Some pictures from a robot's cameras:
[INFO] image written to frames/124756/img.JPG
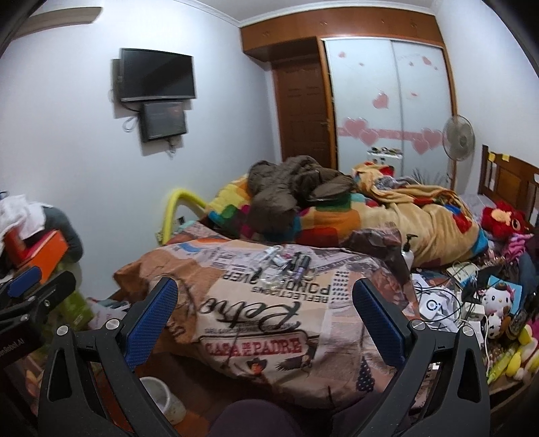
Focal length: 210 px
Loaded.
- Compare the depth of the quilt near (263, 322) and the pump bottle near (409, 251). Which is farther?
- The pump bottle.
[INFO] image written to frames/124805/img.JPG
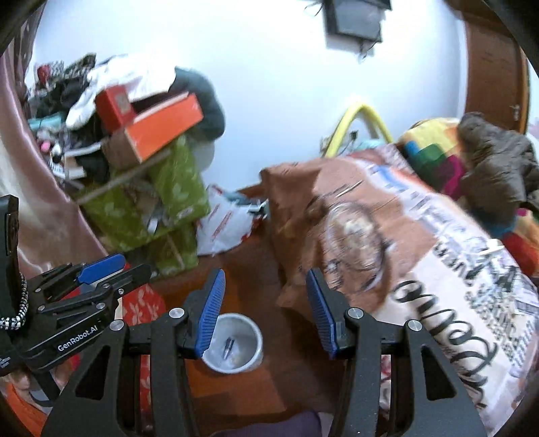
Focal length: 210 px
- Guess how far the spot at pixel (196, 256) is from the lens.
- 94.5 cm.
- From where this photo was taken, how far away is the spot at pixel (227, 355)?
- 61.8 cm.
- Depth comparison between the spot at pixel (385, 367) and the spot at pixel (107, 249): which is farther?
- The spot at pixel (107, 249).
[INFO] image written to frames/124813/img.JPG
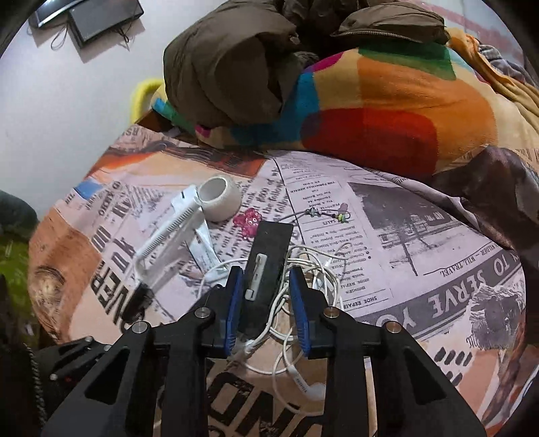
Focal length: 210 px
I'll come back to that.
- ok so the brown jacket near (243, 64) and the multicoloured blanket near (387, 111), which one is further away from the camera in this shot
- The multicoloured blanket.
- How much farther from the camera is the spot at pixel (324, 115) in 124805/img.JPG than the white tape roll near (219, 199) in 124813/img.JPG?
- 93.2 cm.
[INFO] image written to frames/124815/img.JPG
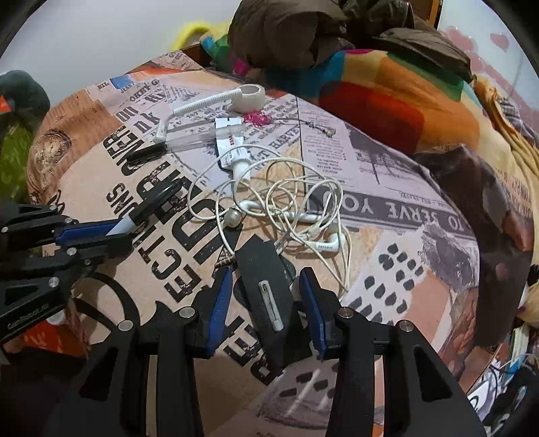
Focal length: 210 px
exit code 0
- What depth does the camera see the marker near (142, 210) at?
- 13.2 cm.
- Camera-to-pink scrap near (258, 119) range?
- 20.6 cm.
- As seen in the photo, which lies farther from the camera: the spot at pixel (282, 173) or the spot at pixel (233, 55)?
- The spot at pixel (233, 55).
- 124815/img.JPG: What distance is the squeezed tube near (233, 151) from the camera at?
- 17.2 cm.
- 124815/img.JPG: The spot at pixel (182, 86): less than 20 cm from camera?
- No.
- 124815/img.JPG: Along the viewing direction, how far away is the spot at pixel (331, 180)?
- 15.3 cm.
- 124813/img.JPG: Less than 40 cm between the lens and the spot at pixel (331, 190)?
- Yes.
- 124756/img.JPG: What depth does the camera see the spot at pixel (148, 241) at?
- 137.6 cm.
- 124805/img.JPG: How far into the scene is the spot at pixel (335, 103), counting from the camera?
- 105.8 cm.
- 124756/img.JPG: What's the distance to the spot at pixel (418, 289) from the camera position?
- 51.5 cm.
